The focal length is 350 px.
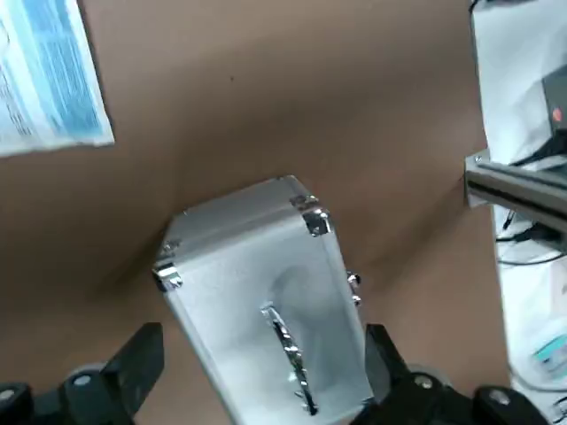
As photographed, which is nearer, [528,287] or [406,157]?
[406,157]

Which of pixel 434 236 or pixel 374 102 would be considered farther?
pixel 434 236

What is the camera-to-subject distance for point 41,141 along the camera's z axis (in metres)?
0.362

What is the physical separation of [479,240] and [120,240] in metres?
0.511

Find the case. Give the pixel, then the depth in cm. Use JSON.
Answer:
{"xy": [265, 291], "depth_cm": 30.0}

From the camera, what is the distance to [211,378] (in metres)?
0.318

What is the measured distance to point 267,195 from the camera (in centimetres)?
36.9

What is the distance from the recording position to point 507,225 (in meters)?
0.527

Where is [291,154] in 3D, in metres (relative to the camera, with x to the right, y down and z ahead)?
(0.007, -0.078, 0.425)

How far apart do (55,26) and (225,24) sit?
0.163m

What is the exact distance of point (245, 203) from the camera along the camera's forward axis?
366mm

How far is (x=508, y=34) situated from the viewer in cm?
43.8

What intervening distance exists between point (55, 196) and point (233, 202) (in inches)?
8.01

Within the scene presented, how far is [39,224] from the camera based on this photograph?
0.393 m

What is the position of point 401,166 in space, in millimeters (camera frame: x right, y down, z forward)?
(156, -69, 459)

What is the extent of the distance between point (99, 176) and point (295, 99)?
24.2 cm

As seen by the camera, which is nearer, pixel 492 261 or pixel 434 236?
pixel 434 236

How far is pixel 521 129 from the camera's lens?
48.5 cm
